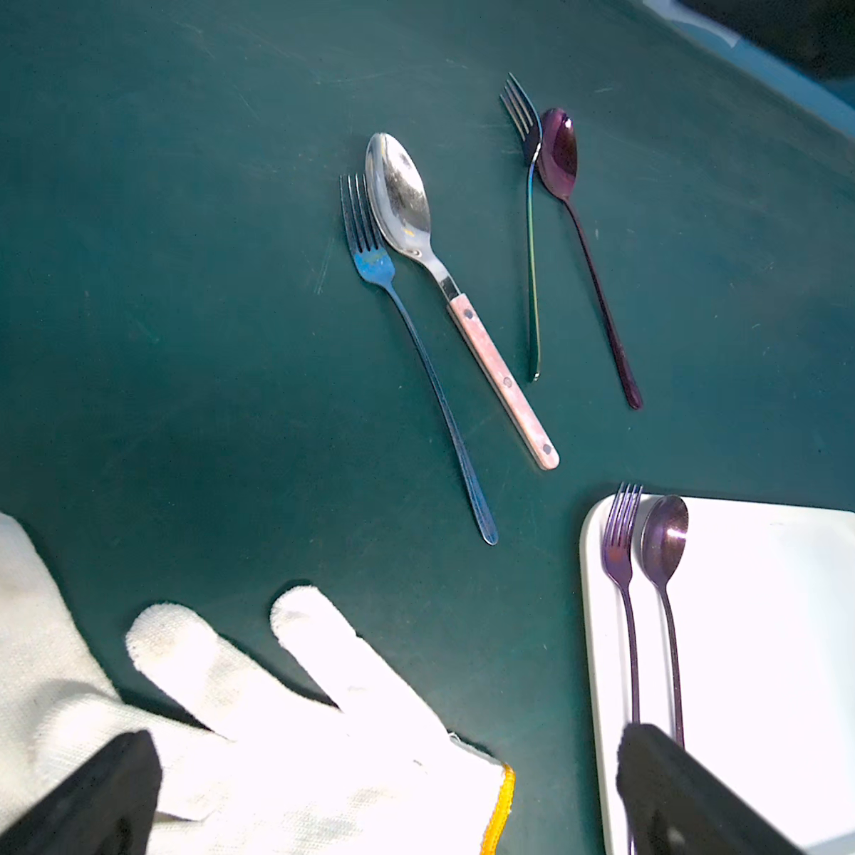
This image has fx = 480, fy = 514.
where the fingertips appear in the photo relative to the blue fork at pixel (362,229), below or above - Below
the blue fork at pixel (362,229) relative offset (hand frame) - Left 1.6 centimeters, up 7.1 centimeters and forward 24.9 centimeters
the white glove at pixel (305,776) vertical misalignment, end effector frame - Down 12.6 centimeters
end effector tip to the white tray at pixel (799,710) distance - 39.6 centimeters
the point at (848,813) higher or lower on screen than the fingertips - Lower
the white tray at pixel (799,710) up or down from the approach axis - Down
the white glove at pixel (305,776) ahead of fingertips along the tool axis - 6.7 centimeters
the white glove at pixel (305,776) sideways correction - Left 3.7 centimeters
